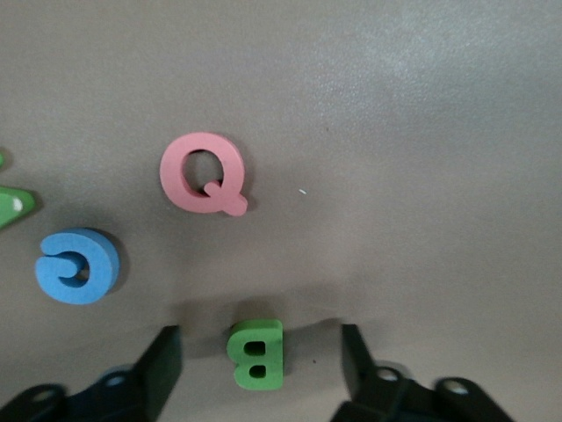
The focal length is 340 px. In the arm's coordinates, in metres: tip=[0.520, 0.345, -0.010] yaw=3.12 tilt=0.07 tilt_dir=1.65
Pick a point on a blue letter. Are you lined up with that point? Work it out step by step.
Blue letter: pixel (77, 266)
Spot straight below the gripper: (260, 336)
Gap right in the image ≈ -0.075 m
Gap up in the image ≈ 0.042 m
Image right, in the arm's axes = (cos(yaw), sin(yaw)) = (cos(3.12), sin(3.12)) = (-1.000, 0.022)
Image up, in the arm's axes = (-sin(yaw), cos(yaw)) = (-0.022, -1.000)
Move = gap right × image right + gap up × image up = -0.075 × (-1.000, 0.022) + 0.042 × (-0.022, -1.000) = (0.074, -0.044) m
Goal = tip + move = (0.520, 0.345) + (0.074, -0.044) = (0.594, 0.301) m
Distance to move = √(0.074² + (-0.044)²) = 0.086 m
Lined up (within 0.02 m)? 0.086 ≥ 0.02, so no
